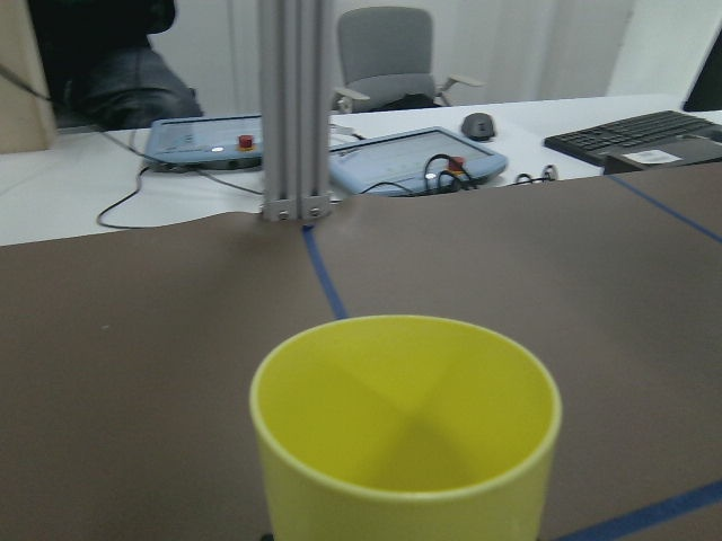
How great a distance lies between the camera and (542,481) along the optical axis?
0.115 m

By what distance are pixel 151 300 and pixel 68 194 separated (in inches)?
16.22

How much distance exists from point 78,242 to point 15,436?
0.222 m

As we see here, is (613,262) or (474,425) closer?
(474,425)

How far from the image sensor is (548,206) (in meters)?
0.561

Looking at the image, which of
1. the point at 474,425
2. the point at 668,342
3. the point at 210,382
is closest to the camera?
the point at 474,425

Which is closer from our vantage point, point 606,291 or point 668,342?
point 668,342

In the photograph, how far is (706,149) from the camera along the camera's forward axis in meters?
0.921

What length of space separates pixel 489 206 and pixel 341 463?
17.50 inches

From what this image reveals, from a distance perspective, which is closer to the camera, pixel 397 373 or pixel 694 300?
pixel 397 373

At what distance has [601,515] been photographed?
0.269 m

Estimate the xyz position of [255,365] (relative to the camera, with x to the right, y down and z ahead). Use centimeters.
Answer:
(-7.1, 6.3, 35.1)

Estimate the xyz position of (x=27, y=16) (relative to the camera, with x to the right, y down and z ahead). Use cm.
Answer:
(-46.6, -35.9, 72.6)

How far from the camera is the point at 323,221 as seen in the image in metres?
0.517

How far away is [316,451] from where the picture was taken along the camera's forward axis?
0.152 metres

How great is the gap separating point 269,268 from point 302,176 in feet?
0.375

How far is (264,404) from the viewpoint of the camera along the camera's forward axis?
0.135 meters

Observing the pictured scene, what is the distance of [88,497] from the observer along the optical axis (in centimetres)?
26.8

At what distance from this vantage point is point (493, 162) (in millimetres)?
798

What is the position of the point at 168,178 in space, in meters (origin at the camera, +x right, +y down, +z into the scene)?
(-0.281, -0.137, 0.764)

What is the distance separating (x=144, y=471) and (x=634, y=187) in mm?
580

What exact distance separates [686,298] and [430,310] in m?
0.215

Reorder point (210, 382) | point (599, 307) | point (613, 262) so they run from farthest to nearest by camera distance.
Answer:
1. point (613, 262)
2. point (599, 307)
3. point (210, 382)
